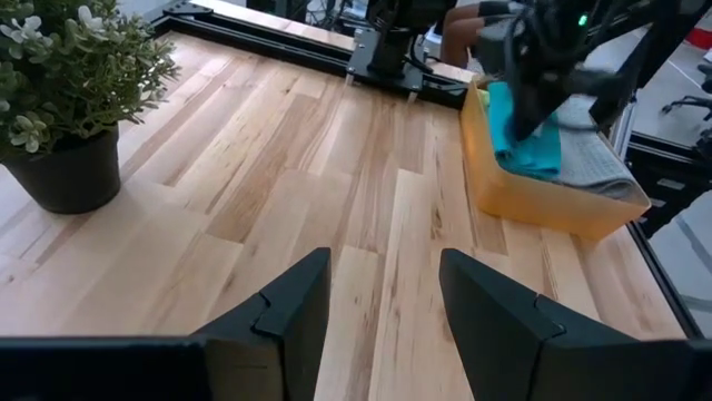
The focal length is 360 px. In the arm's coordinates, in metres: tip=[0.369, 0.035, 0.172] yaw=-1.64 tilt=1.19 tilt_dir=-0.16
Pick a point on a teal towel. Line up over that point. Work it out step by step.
Teal towel: at (533, 142)
Spot straight below the gripper: below the picture
Gap right in the picture: about 0.233 m
Gap up in the picture: about 0.313 m
Picture right, in the arm's axes = (cos(yaw), sin(yaw)) = (cos(-1.64), sin(-1.64)) = (-0.069, -0.998)
Picture up, in the arm's axes = (-sin(yaw), cos(yaw)) = (0.998, -0.069)
Move = gap right * picture right + gap up * picture up = 0.233 * (-0.069, -0.998) + 0.313 * (0.998, -0.069) = (0.296, -0.254) m
New position = tip + move = (0.369, 0.035) + (0.296, -0.254) = (0.665, -0.219) m
Length of the move = sqrt(0.296^2 + (-0.254)^2) = 0.390 m
Lined up before the move (within 0.02 m)? 0.390 >= 0.02, so no
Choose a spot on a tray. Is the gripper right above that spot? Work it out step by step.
Tray: at (534, 195)
Spot straight below the gripper: below the picture
Gap right in the picture: about 0.220 m
Gap up in the picture: about 0.239 m
Picture right, in the arm's axes = (cos(yaw), sin(yaw)) = (cos(-1.64), sin(-1.64)) = (-0.069, -0.998)
Picture up, in the arm's axes = (-sin(yaw), cos(yaw)) = (0.998, -0.069)
Move = gap right * picture right + gap up * picture up = 0.220 * (-0.069, -0.998) + 0.239 * (0.998, -0.069) = (0.223, -0.236) m
New position = tip + move = (0.369, 0.035) + (0.223, -0.236) = (0.592, -0.201) m
Length of the move = sqrt(0.223^2 + (-0.236)^2) = 0.325 m
Lined up (within 0.02 m)? 0.325 >= 0.02, so no
